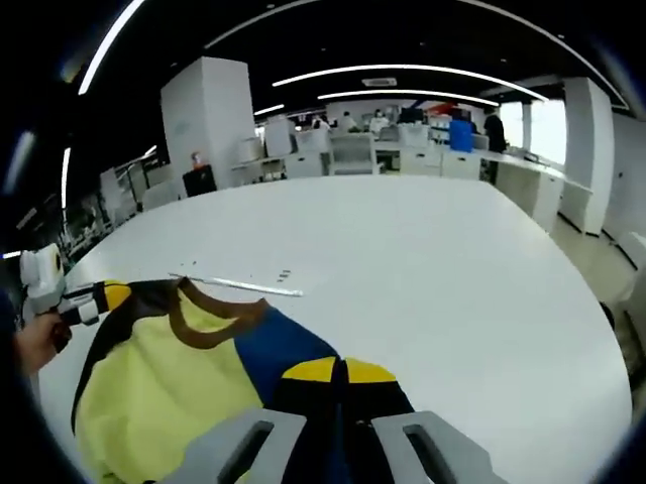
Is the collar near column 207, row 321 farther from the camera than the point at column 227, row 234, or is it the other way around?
the point at column 227, row 234

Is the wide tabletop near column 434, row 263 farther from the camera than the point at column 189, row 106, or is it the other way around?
the point at column 189, row 106

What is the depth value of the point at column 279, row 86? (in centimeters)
410.1 centimeters

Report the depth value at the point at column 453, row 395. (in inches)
4.7 inches

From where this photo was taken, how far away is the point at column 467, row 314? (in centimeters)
18.3 centimeters

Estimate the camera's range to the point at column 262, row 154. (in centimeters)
224.5 centimeters

